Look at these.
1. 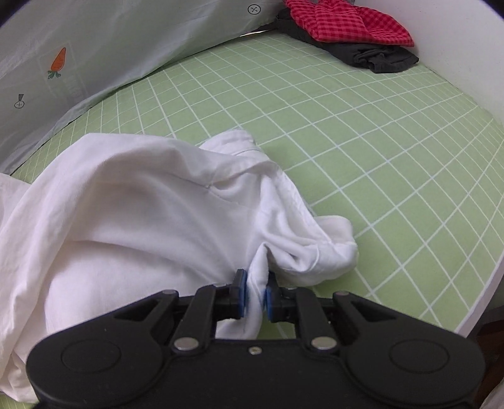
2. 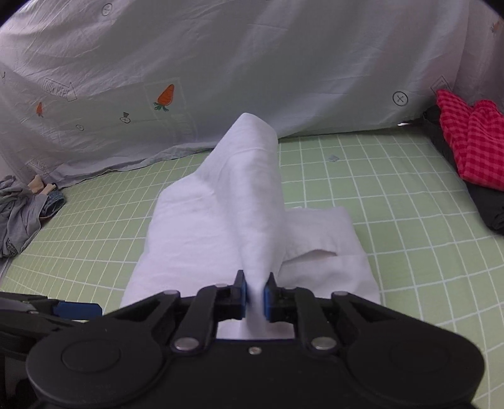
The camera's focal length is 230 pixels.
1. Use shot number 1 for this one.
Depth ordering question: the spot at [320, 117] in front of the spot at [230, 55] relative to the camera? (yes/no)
Yes.
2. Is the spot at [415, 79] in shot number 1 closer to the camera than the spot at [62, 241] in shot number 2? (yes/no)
Yes.
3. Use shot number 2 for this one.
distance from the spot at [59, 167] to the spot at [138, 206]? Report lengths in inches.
22.5
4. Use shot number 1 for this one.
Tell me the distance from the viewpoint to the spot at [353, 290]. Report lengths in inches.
6.8
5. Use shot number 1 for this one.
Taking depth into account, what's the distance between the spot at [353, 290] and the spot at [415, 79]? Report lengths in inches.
17.4
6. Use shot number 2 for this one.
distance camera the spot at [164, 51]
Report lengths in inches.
12.3
